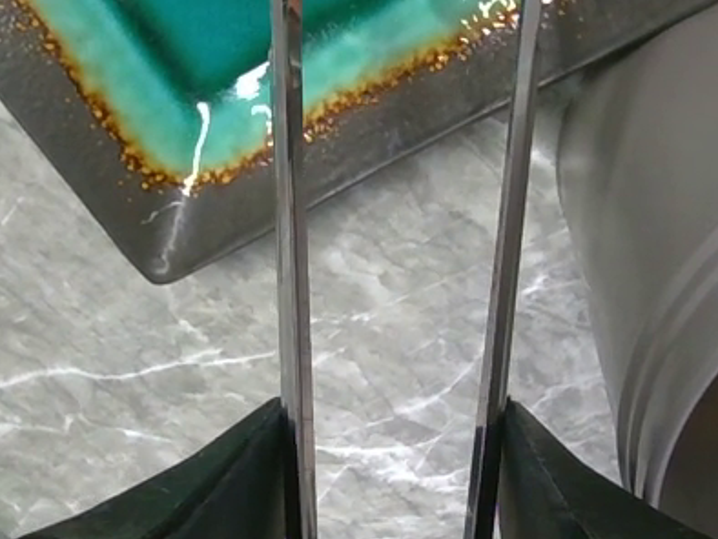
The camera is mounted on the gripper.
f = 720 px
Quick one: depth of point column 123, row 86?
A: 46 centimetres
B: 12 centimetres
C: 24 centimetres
C
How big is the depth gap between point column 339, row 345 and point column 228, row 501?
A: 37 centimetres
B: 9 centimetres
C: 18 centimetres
C
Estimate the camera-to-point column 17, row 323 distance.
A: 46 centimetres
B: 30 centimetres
B
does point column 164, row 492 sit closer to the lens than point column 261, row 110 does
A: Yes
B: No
A
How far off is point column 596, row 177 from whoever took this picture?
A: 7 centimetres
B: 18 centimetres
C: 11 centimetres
B
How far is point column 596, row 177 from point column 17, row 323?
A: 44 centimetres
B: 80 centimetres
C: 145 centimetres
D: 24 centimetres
D
